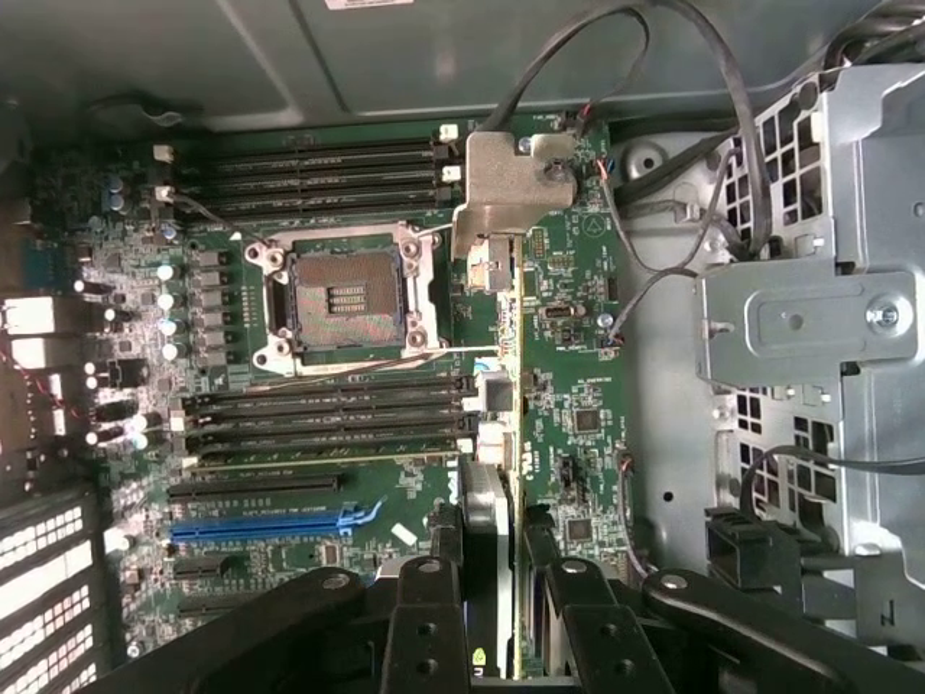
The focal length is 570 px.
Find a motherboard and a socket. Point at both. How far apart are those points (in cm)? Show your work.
Motherboard: at (578, 420), depth: about 30.2 cm
Socket: at (346, 298), depth: about 29.7 cm
Difference across the image: about 13.8 cm
Depth difference = 30.2 - 29.7 = 0.5 cm
Straight-line distance = sqrt(difference across the image^2 + depth difference^2) = sqrt(13.8^2 + 0.5^2) = 13.8 cm
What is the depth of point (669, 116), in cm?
30.9
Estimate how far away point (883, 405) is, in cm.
22.3
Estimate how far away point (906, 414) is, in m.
0.223
